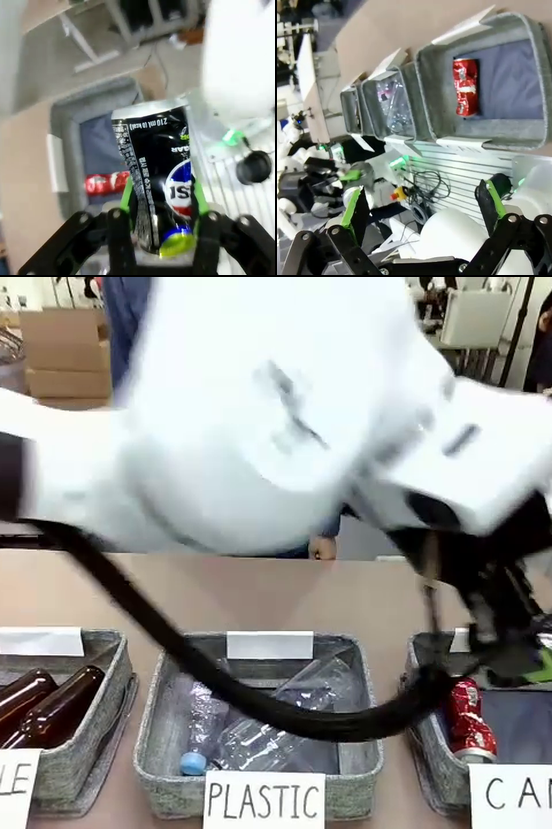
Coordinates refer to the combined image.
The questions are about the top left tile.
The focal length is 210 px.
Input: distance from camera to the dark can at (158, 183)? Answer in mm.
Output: 127
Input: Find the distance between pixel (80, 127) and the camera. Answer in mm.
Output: 537
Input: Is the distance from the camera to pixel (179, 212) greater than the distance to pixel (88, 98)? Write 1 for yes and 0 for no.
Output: 0
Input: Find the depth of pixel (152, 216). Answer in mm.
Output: 131
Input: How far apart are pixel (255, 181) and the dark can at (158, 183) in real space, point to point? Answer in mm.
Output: 430
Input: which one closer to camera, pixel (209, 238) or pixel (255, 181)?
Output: pixel (209, 238)
